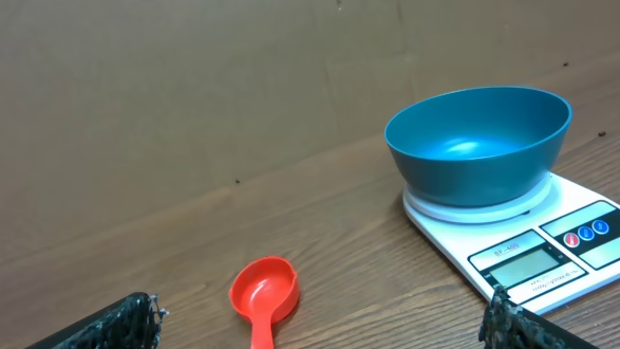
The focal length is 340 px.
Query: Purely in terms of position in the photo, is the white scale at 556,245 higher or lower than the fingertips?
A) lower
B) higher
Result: B) higher
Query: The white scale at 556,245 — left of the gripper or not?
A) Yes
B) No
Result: B) No
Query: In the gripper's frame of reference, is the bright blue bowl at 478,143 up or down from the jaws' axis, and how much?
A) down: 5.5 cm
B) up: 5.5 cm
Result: A) down: 5.5 cm
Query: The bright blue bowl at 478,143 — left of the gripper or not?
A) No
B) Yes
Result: A) No
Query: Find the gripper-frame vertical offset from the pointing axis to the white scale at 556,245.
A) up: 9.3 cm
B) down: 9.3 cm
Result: B) down: 9.3 cm
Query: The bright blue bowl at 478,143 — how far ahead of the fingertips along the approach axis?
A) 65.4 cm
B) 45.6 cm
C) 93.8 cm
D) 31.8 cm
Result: D) 31.8 cm
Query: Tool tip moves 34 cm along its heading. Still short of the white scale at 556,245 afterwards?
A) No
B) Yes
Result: A) No
